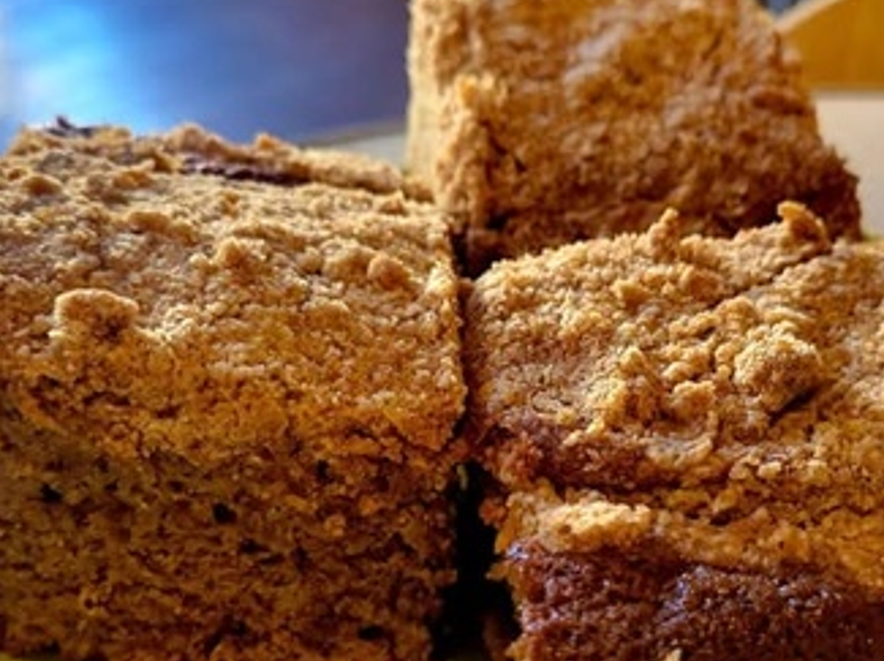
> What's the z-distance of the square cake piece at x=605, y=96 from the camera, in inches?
About 15 in.
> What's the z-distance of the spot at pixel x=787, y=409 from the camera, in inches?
About 12 in.
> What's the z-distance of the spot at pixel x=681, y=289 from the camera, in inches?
About 13 in.
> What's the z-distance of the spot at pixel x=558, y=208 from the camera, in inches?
About 14 in.
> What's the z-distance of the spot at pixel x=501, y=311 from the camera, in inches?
About 13 in.
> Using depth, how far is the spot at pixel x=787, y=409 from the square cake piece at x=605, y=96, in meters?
About 0.08 m.
